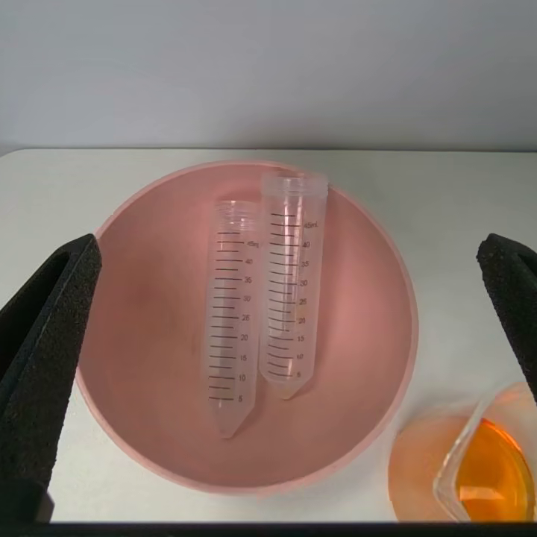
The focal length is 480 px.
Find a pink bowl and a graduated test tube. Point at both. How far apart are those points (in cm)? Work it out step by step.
Pink bowl: at (301, 435), depth ≈ 22.6 cm
Graduated test tube: at (231, 321), depth ≈ 23.8 cm
Offset across the image ≈ 6.2 cm
Depth offset = 23.8 − 22.6 = 1.2 cm
Straight-line distance = √(offset across the image² + depth offset²) = √(6.2² + 1.2²) = 6.3 cm
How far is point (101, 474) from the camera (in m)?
0.248
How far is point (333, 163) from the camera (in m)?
0.328
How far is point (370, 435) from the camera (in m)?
0.187
